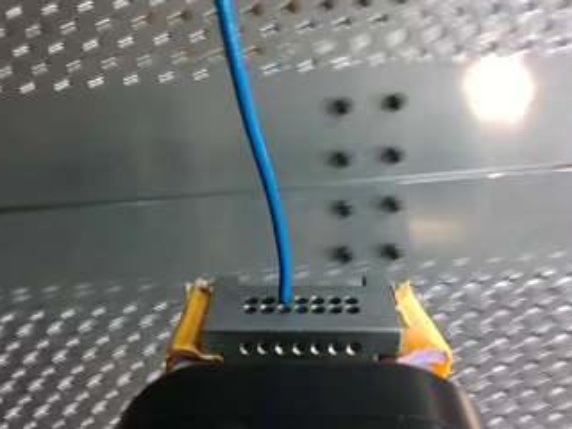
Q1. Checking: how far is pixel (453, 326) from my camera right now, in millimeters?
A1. 349 mm

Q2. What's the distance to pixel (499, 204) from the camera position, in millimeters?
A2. 327 mm

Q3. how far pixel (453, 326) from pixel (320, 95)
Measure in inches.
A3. 6.7 in

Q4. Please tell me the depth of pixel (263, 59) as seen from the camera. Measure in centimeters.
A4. 30.7 cm

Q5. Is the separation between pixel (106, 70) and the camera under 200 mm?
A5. no

